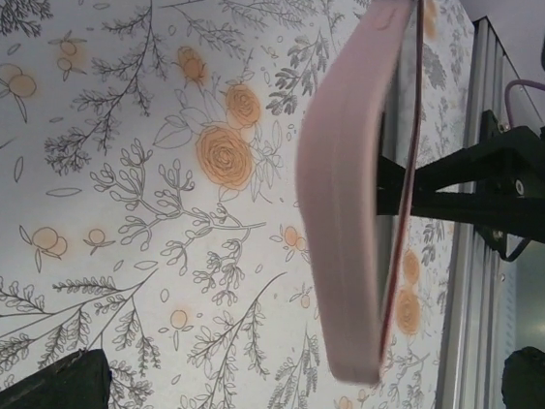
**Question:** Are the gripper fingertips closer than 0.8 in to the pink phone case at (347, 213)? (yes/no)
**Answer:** No.

